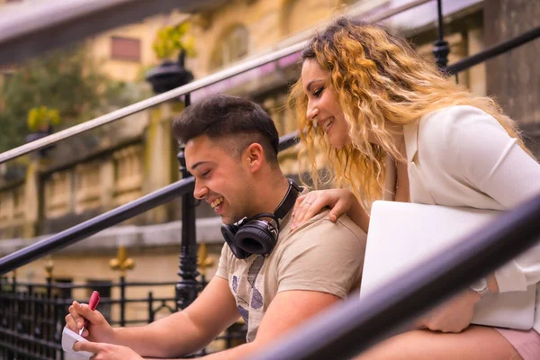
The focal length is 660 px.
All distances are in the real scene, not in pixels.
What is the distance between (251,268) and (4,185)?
48.8 feet

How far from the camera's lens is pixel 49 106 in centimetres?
1986

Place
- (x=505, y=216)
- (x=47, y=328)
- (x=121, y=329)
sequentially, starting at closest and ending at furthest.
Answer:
(x=505, y=216) → (x=121, y=329) → (x=47, y=328)

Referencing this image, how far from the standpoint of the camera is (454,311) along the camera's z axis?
1443mm

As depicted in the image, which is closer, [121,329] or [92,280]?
[121,329]

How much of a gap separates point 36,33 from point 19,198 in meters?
15.2

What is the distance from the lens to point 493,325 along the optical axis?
148 cm

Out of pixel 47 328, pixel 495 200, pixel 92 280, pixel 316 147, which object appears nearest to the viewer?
pixel 495 200

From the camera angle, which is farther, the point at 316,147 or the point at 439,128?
the point at 316,147

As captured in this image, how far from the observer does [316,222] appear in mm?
1826

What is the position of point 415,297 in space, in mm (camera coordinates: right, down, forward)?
(142, 115, 643)

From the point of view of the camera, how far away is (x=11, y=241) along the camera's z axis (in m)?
14.4

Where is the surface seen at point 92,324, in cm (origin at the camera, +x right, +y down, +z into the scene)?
(-53, 43, 196)

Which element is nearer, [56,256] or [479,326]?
[479,326]

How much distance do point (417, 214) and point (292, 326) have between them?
1.34 ft

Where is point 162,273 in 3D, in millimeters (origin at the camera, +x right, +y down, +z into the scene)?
(-1324, 1146, 8117)

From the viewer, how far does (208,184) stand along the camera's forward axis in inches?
80.2

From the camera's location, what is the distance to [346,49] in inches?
71.8

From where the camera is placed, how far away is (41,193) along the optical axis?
1347cm

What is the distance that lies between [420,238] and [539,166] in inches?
11.7

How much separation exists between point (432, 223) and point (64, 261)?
11428 mm

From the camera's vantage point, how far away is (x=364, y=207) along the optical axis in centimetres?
215

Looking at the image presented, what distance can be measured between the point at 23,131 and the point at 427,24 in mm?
17215
